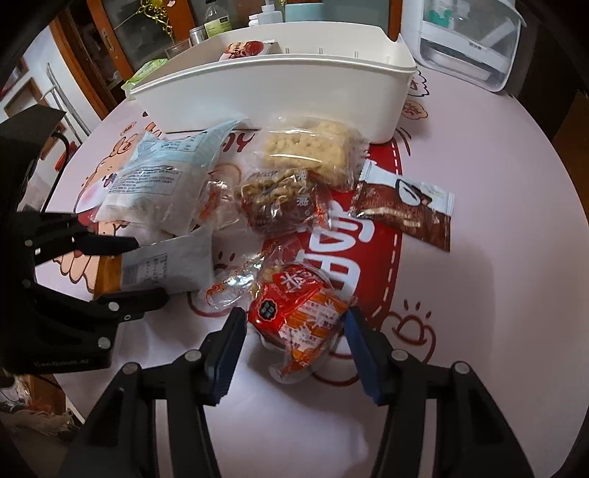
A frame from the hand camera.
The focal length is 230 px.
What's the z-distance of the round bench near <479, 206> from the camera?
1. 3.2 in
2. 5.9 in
2.
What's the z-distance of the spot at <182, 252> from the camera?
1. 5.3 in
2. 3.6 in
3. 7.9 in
1.
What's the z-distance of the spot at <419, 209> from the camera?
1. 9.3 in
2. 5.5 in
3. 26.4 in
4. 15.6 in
2.
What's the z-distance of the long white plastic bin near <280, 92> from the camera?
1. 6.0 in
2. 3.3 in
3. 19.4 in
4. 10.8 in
1.
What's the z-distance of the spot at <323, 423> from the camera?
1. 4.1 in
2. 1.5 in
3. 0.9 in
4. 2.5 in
1.
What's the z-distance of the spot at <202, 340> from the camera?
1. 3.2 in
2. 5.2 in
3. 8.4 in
2.
